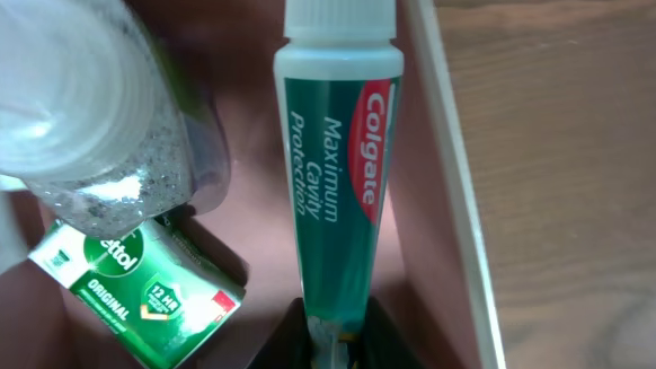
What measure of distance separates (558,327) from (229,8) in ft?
0.91

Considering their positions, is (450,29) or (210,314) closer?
(210,314)

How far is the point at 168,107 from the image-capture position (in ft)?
0.34

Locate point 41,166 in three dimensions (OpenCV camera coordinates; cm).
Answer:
(-6.5, -0.4, 8.2)

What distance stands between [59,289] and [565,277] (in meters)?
0.30

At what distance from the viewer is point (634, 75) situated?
9.26 inches

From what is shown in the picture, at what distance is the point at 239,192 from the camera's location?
0.20 meters

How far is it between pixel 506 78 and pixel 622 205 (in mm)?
114

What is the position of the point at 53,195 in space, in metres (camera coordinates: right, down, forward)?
(-0.072, 0.003, 0.095)

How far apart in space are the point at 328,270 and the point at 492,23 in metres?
0.22

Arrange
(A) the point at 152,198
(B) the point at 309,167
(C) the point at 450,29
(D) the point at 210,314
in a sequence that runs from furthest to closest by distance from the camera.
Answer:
(C) the point at 450,29, (D) the point at 210,314, (A) the point at 152,198, (B) the point at 309,167

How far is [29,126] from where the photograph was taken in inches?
2.94

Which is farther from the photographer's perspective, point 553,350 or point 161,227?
point 553,350

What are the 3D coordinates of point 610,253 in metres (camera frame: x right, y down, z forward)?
(0.183, 0.045, 0.235)

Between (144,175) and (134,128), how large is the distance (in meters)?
0.01

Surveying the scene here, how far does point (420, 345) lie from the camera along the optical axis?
21.3 centimetres

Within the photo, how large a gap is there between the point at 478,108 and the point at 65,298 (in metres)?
0.26

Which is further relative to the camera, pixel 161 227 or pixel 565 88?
pixel 565 88

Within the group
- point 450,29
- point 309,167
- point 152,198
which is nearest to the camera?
point 309,167

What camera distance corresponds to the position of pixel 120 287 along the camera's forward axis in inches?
6.56

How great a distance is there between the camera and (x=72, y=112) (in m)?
0.08

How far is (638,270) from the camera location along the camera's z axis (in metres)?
0.24

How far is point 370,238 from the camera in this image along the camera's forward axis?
66 millimetres
